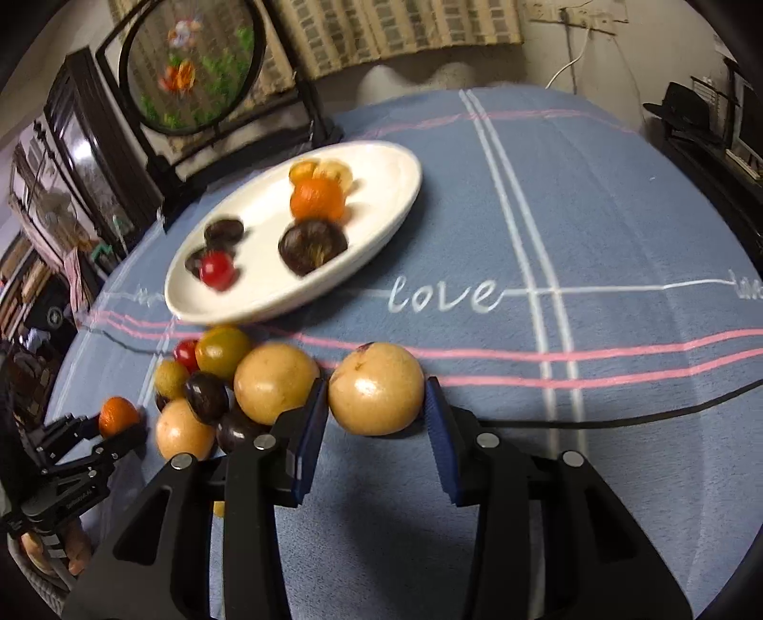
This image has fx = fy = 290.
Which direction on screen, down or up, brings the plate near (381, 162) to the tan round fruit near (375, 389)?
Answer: Down
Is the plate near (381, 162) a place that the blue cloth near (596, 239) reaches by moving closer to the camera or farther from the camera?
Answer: Farther
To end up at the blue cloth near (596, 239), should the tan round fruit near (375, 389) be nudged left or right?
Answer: Right
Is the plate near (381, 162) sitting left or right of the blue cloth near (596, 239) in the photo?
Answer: Left
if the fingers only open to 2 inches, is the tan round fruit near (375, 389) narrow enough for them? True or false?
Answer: True
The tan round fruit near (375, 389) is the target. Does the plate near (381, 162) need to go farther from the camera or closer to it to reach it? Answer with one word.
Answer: Closer
